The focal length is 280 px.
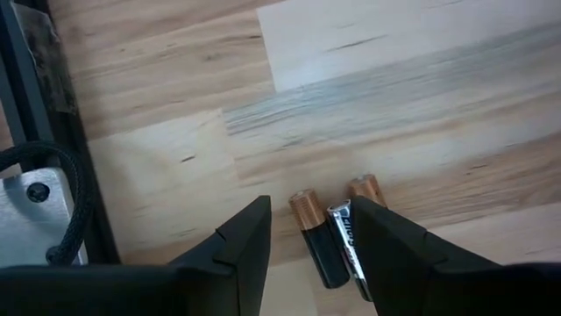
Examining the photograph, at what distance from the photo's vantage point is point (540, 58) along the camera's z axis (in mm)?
126

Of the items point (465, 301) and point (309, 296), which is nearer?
point (465, 301)

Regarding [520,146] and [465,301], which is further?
[520,146]

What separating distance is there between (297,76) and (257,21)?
3.3cm

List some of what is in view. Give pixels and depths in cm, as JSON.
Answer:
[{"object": "desk", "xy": [395, 88], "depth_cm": 13.4}]

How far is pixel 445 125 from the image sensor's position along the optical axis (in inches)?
5.24

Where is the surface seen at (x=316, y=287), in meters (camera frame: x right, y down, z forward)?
(0.017, 0.066, 0.147)

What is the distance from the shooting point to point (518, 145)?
131 millimetres

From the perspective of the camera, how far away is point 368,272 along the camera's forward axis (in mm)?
84

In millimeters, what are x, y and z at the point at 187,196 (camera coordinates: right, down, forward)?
(-50, 19, 149)

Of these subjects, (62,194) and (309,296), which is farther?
(309,296)

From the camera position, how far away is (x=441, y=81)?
0.432 feet

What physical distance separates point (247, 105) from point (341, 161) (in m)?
0.054

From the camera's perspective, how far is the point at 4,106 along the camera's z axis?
0.130 metres

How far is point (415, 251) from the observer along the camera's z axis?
0.063 m

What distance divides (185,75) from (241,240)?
0.341 feet

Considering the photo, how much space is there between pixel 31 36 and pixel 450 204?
0.704 feet

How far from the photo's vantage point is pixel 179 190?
149 millimetres
